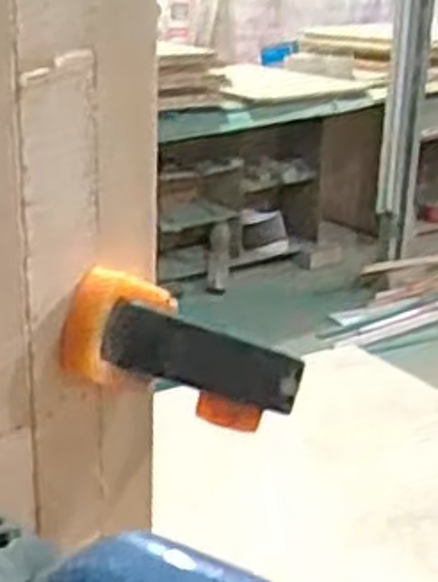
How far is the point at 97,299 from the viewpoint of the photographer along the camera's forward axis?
301 millimetres

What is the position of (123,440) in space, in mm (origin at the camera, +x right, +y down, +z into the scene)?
(-31, 49, 341)

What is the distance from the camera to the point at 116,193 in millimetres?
314

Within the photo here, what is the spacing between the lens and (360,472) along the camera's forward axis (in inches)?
68.01

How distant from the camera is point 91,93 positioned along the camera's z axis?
0.294m

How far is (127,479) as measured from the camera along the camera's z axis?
0.347 metres

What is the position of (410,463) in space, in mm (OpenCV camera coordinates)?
(302, 273, 1677)

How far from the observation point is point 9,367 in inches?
11.37

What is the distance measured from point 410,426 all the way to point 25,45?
1.485 m

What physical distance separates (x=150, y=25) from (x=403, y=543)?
117.0 cm

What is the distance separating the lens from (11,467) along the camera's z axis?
297 millimetres

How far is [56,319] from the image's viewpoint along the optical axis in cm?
30.0

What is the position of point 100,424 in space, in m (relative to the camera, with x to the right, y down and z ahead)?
(-0.037, 0.042, 0.330)

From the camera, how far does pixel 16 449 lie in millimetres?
297

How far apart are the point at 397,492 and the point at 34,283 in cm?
146.8

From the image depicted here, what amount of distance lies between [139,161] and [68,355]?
6.2cm

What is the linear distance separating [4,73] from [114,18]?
44 millimetres

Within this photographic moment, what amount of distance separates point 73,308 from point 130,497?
0.271 feet
